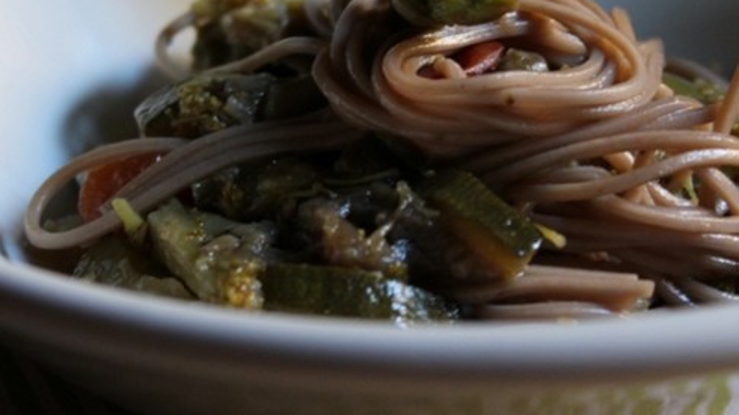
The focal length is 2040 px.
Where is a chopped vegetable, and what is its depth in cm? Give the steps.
Pixel: (350, 295)
Opposite edges: (263, 282), (457, 310)
Apparent size = sqrt((457 - 263)^2 + (310 - 282)^2) = 196 px
Real size ≈ 2.9 cm
Distance = focal length * real size / apparent size = 2040 * 2.9 / 196 = 30.2 cm
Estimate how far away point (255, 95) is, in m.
0.353
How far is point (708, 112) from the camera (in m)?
0.338
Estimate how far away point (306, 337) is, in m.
0.243
